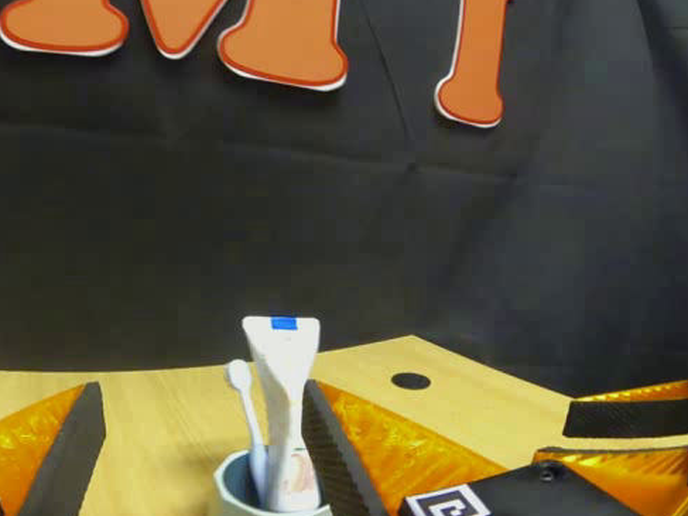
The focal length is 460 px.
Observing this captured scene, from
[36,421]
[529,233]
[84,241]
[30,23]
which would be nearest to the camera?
[36,421]

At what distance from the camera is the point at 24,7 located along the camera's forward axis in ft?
0.922

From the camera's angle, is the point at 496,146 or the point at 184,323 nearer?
the point at 184,323

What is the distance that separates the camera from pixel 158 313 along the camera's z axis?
0.550m

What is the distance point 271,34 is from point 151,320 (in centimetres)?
43.3

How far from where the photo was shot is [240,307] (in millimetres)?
627

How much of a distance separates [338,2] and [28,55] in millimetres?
370

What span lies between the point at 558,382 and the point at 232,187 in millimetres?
938

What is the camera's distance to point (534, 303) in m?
1.000

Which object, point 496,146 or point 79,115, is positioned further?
point 496,146

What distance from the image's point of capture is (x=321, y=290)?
71.0cm

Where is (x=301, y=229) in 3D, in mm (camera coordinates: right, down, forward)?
(-58, -44, 620)

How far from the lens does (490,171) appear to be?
826 mm

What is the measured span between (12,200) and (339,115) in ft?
1.361

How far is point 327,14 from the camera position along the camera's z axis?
475mm

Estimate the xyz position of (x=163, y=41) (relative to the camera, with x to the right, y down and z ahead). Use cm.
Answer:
(-17.2, -24.9, 38.0)

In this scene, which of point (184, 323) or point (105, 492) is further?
point (184, 323)

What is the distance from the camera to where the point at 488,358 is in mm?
1013

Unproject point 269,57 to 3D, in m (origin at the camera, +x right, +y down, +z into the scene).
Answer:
(-0.074, -0.255, 0.458)

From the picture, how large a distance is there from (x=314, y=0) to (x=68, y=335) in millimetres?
566

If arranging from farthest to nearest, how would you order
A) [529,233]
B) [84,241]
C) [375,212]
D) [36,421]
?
[529,233] > [375,212] > [84,241] > [36,421]

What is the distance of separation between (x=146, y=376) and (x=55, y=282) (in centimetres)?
22.0

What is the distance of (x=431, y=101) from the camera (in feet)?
2.144
